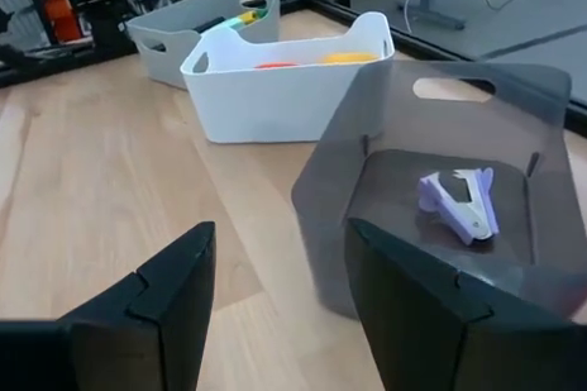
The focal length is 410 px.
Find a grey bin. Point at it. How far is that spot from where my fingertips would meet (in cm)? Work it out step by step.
Where the fingertips would meet: pixel (280, 235), depth ~ 10.9 cm
Grey bin: pixel (399, 137), depth ~ 35.4 cm
Ahead = object depth - fingertip depth = 35.4 - 10.9 = 24.5 cm
Right of the fingertips ~ 12.7 cm
Down from the fingertips ~ -4.3 cm
Total distance = sqrt(ahead**2 + right**2 + down**2) = sqrt(24.5**2 + 12.7**2 + (-4.3)**2) = 27.9 cm
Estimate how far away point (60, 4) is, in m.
2.499
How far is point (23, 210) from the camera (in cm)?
38.2
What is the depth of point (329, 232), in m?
0.199
